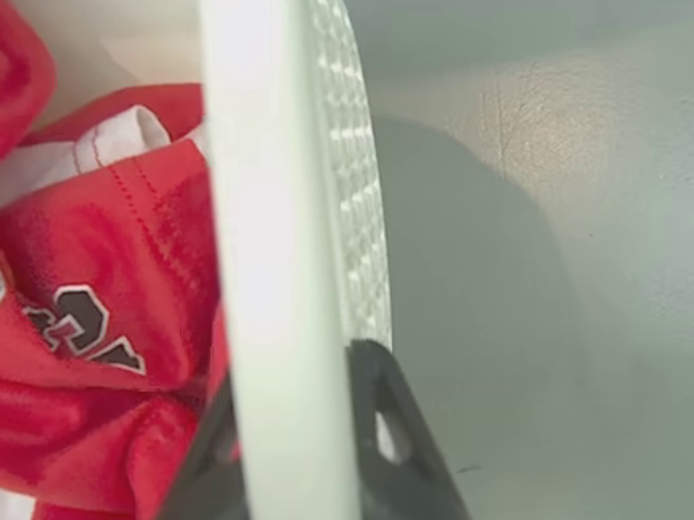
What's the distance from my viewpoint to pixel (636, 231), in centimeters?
The depth is 35.0 cm.
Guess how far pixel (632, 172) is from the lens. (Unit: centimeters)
Roughly 35.2 cm.
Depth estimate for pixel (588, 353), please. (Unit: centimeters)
Around 35.1 cm.
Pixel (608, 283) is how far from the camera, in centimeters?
Roughly 35.2 cm.
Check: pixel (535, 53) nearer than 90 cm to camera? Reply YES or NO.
YES
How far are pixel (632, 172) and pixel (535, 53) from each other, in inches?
They're about 2.7 in apart.
